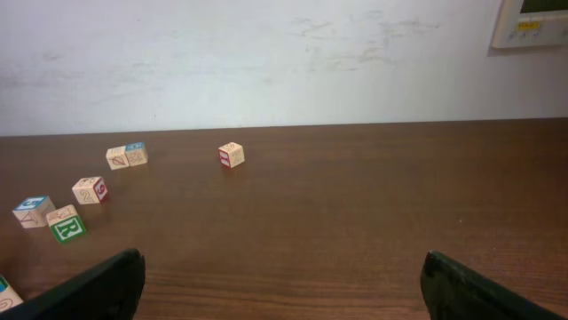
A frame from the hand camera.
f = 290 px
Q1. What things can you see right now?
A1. toy blocks, a brown wooden surface, a white wall, part of a white device, two dark gripper fingers

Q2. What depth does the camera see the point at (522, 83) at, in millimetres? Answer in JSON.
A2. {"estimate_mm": 562}

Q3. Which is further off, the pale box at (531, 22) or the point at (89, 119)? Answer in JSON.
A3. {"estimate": "point at (89, 119)"}

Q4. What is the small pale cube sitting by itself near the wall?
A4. a wooden toy block

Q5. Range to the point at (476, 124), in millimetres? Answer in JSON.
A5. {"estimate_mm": 588}

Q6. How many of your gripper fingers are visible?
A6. two

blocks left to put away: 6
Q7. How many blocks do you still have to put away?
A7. 6 blocks

